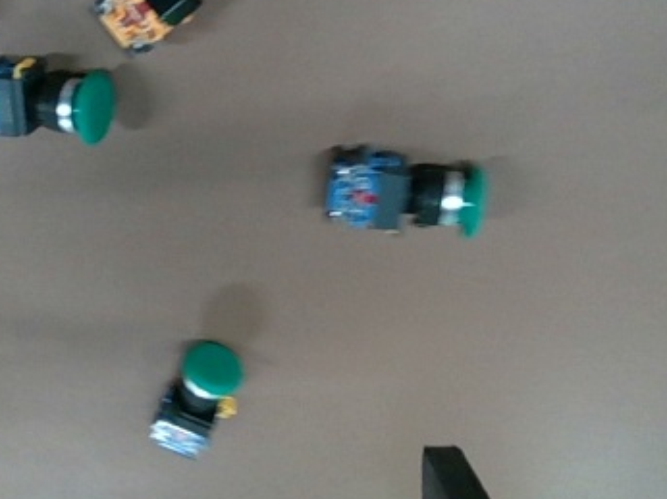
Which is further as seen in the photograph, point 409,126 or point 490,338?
point 490,338

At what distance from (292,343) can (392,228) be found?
121 millimetres

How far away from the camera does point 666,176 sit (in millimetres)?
401

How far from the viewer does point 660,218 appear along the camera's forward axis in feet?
1.36

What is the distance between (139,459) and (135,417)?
42 millimetres

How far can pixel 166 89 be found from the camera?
38.6 cm

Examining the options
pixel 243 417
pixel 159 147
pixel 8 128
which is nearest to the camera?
pixel 8 128

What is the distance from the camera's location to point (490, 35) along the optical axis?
36.4cm

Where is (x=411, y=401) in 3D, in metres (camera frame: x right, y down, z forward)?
(0.048, 0.096, 0.493)

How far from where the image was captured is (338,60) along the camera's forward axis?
37.4 centimetres

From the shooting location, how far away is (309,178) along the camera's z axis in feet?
1.35

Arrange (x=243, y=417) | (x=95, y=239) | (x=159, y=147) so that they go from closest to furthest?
(x=159, y=147), (x=95, y=239), (x=243, y=417)

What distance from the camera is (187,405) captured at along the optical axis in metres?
0.48

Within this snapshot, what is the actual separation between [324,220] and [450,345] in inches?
4.47

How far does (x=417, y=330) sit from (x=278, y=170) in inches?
5.22

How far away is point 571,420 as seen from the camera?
493 millimetres

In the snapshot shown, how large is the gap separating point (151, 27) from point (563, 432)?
356 mm

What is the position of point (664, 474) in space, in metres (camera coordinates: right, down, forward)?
(0.210, 0.143, 0.513)

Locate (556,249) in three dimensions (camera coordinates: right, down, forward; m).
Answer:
(0.122, -0.001, 0.427)

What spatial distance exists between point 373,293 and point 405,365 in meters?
0.06

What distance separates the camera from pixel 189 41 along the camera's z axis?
1.218 feet

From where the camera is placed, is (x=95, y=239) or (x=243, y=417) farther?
(x=243, y=417)

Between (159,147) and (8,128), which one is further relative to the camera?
(159,147)
